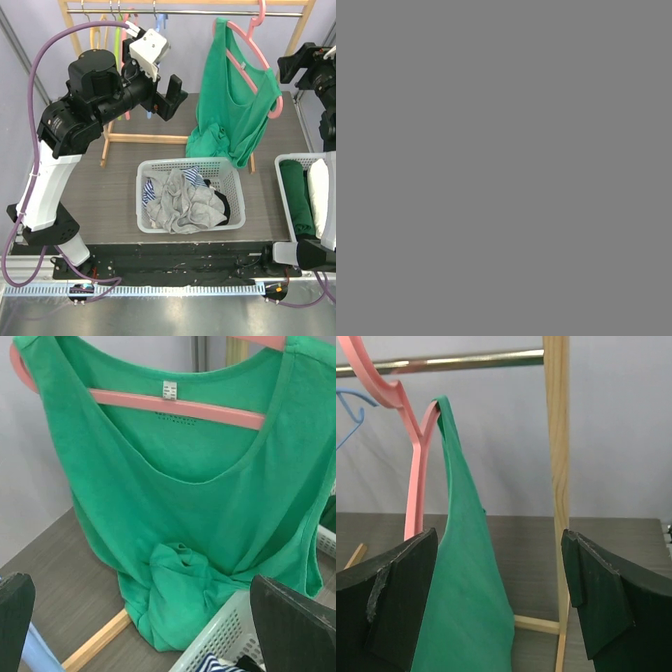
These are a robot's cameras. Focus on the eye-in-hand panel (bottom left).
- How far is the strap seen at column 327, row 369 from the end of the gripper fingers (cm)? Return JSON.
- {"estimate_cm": 25.2}
